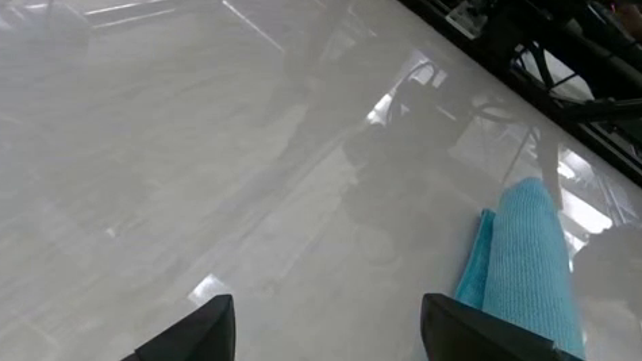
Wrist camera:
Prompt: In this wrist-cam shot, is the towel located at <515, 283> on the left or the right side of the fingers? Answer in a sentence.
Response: It's right for the towel located at <515, 283>.

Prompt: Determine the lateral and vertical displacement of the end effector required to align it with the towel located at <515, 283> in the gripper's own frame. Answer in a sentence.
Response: You'd move 11.6 cm right and 4.8 cm down.

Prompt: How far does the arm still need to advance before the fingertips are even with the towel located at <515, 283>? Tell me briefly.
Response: 12.3 cm ahead.

